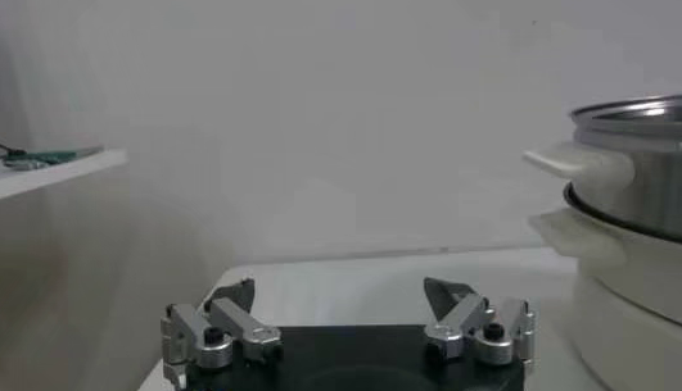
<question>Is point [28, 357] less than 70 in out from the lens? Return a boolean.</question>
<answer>true</answer>
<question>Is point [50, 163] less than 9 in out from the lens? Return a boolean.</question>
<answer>false</answer>
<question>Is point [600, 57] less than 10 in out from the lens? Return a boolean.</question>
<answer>false</answer>
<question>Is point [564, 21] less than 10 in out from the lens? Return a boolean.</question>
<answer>false</answer>
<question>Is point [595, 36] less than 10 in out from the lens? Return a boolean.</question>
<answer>false</answer>
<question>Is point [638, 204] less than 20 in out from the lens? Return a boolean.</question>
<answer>true</answer>
